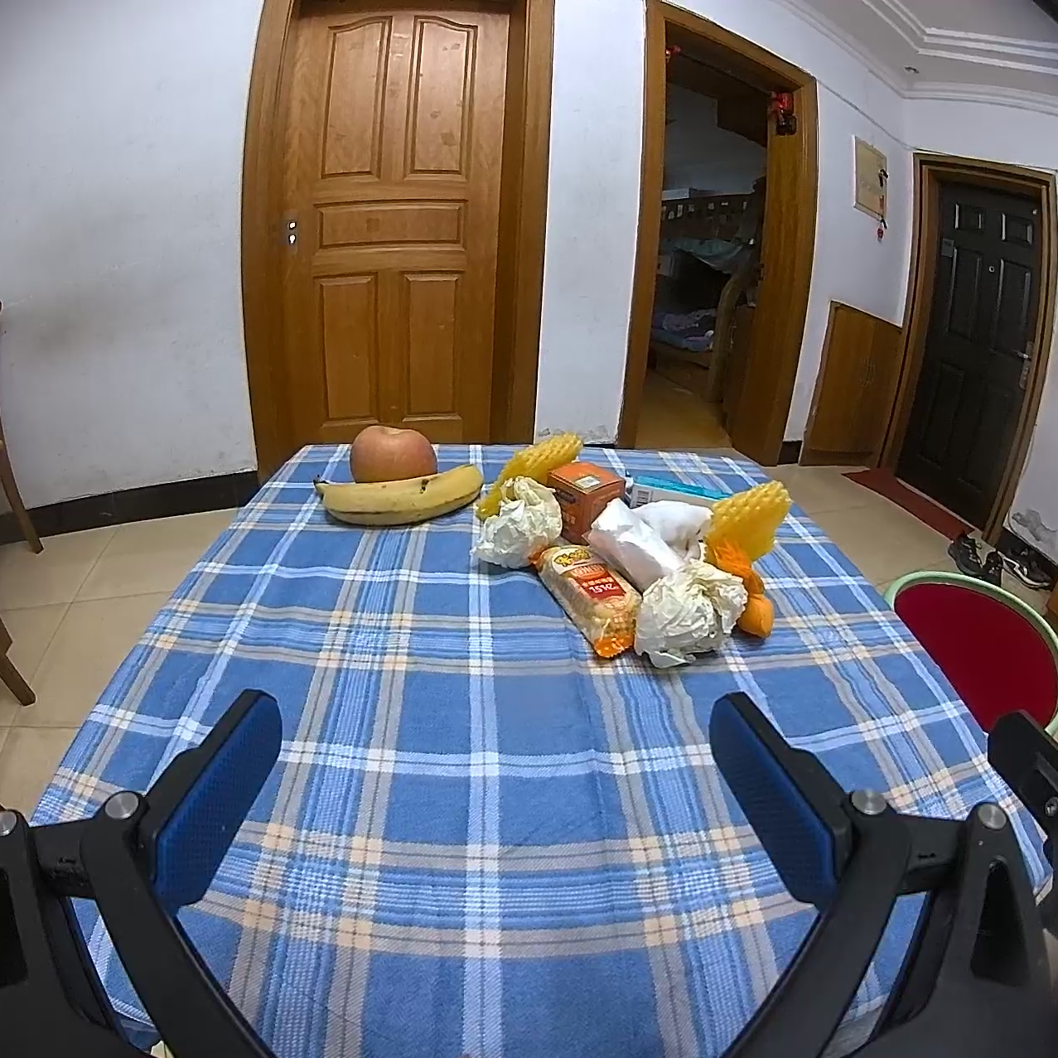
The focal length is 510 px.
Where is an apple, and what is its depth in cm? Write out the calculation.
Pixel: (393, 454)
Edges: (350, 454), (435, 454)
Span in the image = 435 − 350 = 85 px
Actual span ≈ 7.2 cm
Depth = focal length × actual span ÷ span in the image = 510 × 7.2 ÷ 85 = 43.2 cm
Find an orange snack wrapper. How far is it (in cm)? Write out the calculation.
Pixel: (583, 597)
Edges: (567, 615), (620, 577)
Span in the image = √((620 − 567)² + (615 − 577)²) = 65 px
Actual span ≈ 4.1 cm
Depth = focal length × actual span ÷ span in the image = 510 × 4.1 ÷ 65 = 32.2 cm
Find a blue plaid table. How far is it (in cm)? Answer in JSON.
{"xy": [422, 746], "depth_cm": 22.4}
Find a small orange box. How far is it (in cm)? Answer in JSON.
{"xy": [583, 490], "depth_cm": 36.2}
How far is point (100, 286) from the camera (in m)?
1.09
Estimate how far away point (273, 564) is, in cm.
34.8
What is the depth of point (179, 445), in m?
1.45
